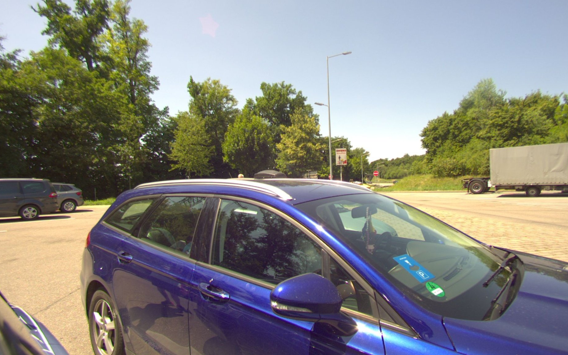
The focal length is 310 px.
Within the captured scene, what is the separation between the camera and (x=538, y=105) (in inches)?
1538

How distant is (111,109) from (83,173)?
7499 mm

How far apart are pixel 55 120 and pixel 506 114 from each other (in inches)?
1810

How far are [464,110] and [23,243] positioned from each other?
55.7 metres

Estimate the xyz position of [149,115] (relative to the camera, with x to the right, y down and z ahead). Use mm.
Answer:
(-16122, -7193, 36807)

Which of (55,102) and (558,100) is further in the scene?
(558,100)

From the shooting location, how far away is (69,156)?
24.0 metres

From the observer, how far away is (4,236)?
876 centimetres

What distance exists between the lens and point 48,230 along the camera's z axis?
987 cm

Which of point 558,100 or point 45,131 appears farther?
point 558,100

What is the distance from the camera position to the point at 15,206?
12325 millimetres

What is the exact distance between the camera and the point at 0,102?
23.9 m

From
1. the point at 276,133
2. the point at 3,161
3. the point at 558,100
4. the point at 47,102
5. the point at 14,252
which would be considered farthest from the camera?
the point at 276,133

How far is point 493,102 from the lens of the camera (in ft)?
138

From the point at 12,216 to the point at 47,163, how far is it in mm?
13237

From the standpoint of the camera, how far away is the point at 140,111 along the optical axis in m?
35.5

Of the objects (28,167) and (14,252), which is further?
(28,167)

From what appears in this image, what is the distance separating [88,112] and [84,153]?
11.1ft

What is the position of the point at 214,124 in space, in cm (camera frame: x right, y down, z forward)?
(-1018, -757, 4495)

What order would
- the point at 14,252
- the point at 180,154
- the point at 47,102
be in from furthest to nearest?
the point at 180,154
the point at 47,102
the point at 14,252

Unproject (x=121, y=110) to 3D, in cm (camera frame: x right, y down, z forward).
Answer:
(-1671, -672, 3160)

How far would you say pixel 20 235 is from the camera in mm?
8964

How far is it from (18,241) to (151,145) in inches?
1258
